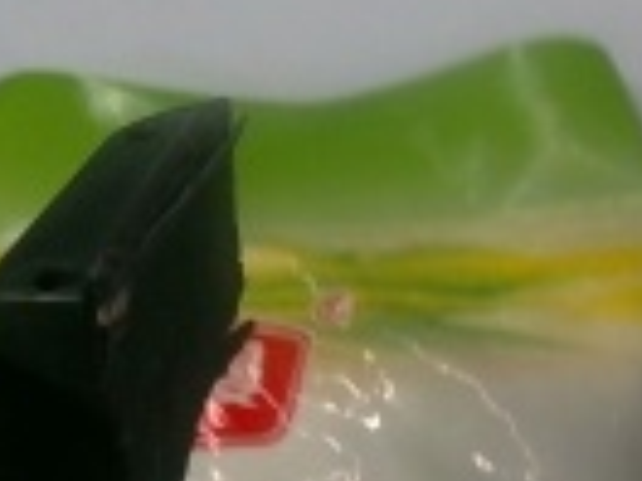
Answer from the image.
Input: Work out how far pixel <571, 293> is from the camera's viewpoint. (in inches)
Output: 5.4 in
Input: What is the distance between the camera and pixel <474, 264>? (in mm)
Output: 142 mm
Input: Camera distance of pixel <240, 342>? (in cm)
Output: 14.1 cm
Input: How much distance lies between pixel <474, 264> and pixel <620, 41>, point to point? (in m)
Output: 0.070 m
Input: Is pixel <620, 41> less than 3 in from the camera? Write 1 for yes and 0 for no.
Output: 0
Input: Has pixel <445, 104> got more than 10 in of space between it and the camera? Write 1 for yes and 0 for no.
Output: 0
